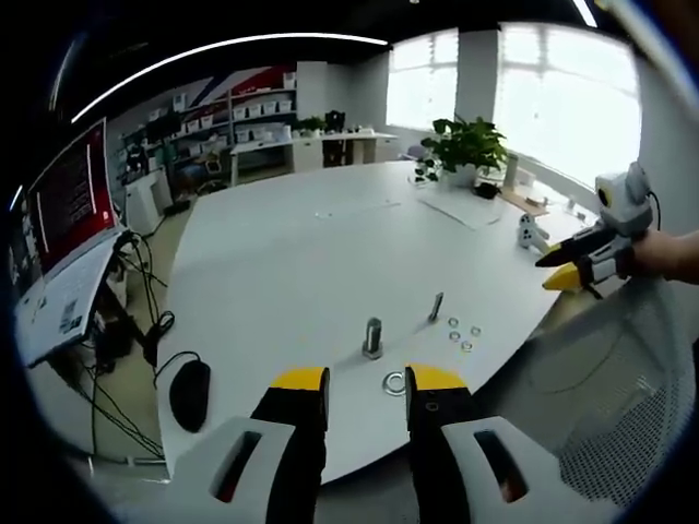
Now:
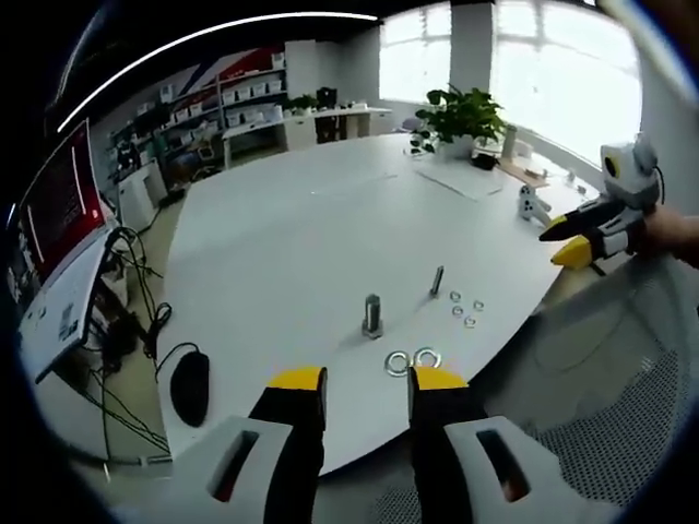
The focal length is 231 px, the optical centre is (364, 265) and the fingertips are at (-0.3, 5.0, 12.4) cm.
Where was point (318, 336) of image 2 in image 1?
[320, 354]
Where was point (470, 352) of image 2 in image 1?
[466, 373]
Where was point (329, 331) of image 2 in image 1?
[330, 347]
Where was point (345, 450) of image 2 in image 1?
[347, 462]
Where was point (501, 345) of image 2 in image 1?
[497, 368]
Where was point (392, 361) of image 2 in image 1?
[391, 381]
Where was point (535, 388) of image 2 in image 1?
[530, 408]
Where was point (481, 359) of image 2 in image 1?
[476, 381]
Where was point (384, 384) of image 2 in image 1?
[383, 403]
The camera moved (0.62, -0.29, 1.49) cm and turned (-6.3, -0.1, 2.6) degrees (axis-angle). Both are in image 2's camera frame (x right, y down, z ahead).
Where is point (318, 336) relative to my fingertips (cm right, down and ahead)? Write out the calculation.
In image 1: (320, 354)
Lens distortion: small
Corrected for the turn = (320, 354) rotated by (6.3, 0.1, -2.6) degrees = (325, 328)
Disparity in y = 328 − 336 = -8 px, too small to triangulate
Depth by eye ≈ 30.7 cm
Right of the camera ≈ -6.4 cm
Down from the camera ≈ 9.9 cm
Offset = (right, down, depth) − fingertips = (-6.4, 9.9, 30.7) − (-0.3, 5.0, 12.4) = (-6.1, 4.9, 18.3) cm
Between the fingers? no
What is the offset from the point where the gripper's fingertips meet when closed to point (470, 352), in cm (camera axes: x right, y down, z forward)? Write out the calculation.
In image 1: (466, 373)
Lens distortion: too large to triangulate
Depth by eye ≈ 28.2 cm
Right of the camera ≈ 14.7 cm
Down from the camera ≈ 12.1 cm
Offset = (right, down, depth) − fingertips = (14.7, 12.1, 28.2) − (-0.3, 5.0, 12.4) = (15.0, 7.1, 15.8) cm
Between the fingers? no
